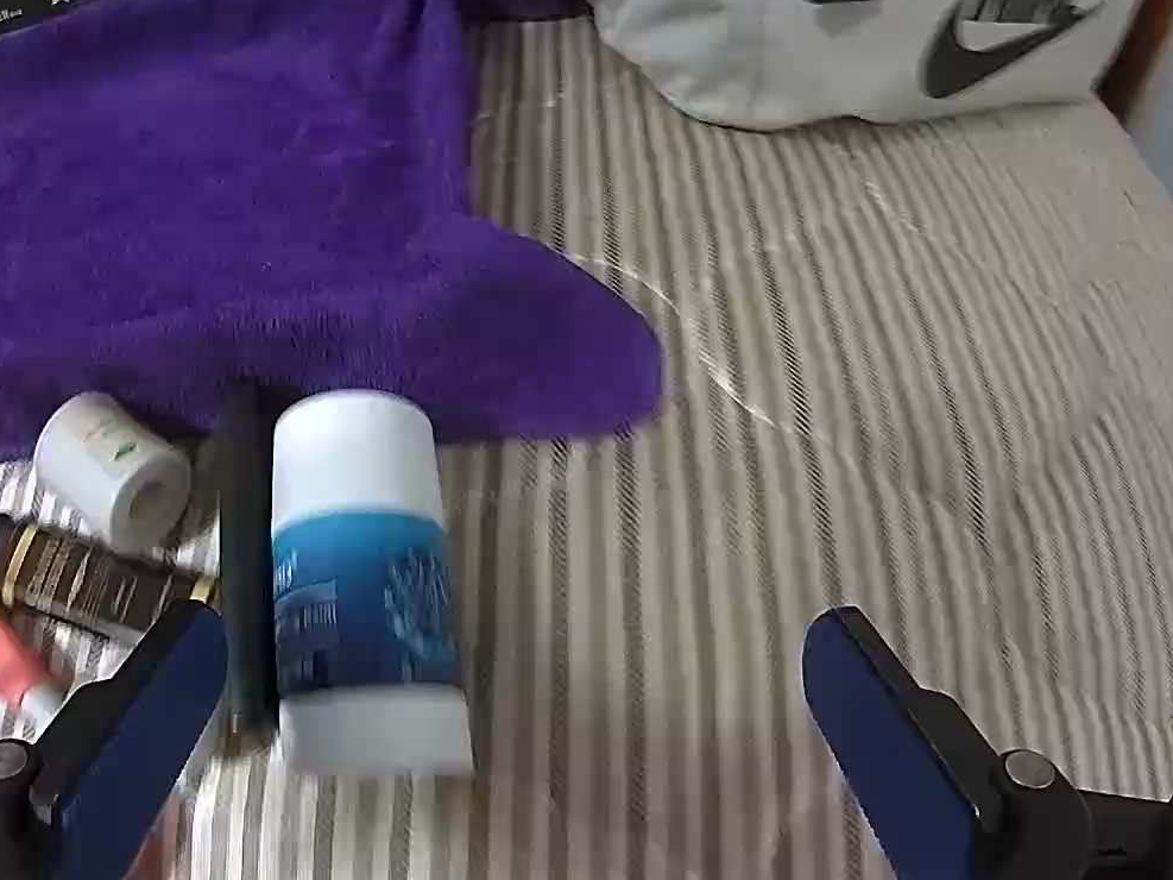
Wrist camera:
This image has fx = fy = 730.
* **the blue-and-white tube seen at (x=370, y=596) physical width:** 34mm
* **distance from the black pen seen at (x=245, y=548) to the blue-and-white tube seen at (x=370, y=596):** 37mm
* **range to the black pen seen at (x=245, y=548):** 145mm
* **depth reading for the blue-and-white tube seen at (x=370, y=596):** 124mm
